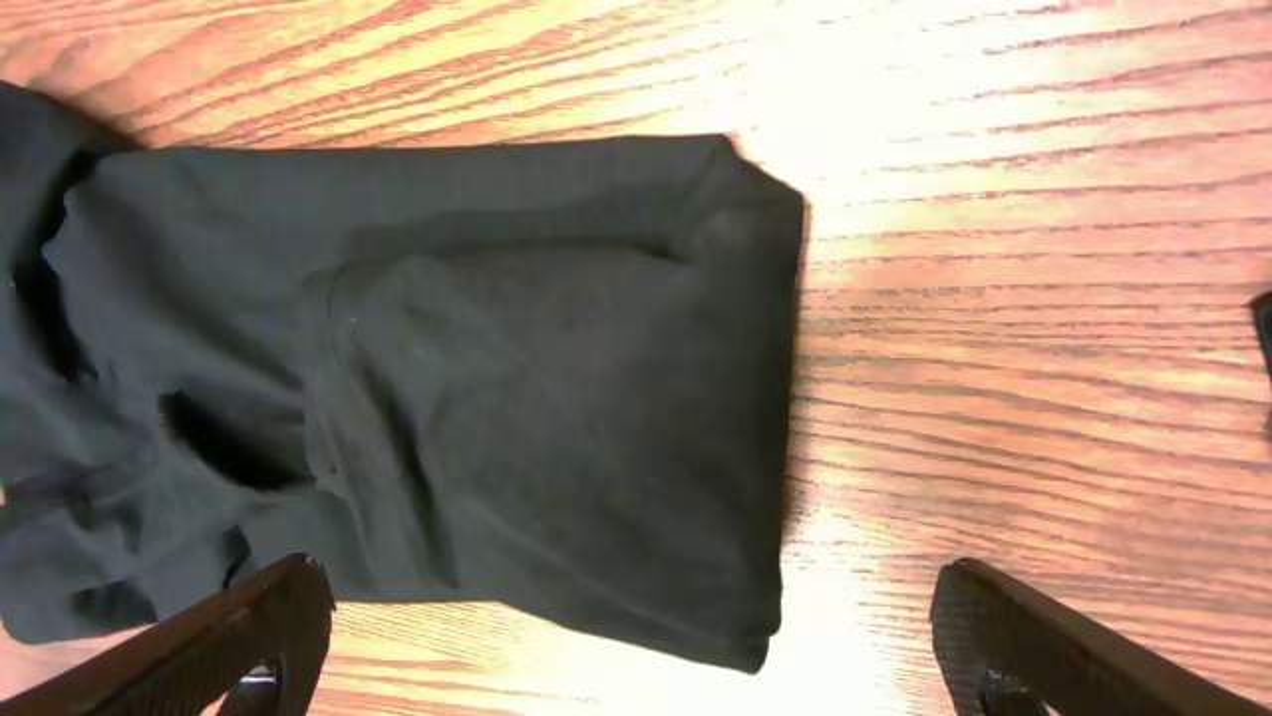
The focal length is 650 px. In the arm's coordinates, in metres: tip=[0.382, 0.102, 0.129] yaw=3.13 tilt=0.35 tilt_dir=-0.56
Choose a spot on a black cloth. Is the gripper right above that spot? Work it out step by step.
Black cloth: at (400, 360)
Going straight down, the gripper lands at: (748, 371)
Error right in the picture ≈ -0.135 m
Error up in the picture ≈ -0.008 m
Picture right, in the arm's axes = (cos(yaw), sin(yaw)) = (cos(3.13), sin(3.13)) = (-1.000, 0.012)
Picture up, in the arm's axes = (-sin(yaw), cos(yaw)) = (-0.012, -1.000)
Move = error right * picture right + error up * picture up = -0.135 * (-1.000, 0.012) + (-0.008) * (-0.012, -1.000) = (0.135, 0.006) m
New position = tip + move = (0.382, 0.102) + (0.135, 0.006) = (0.517, 0.108) m
Length of the move = sqrt(0.135^2 + 0.006^2) = 0.135 m
Lined up (within 0.02 m)? 0.135 >= 0.02, so no
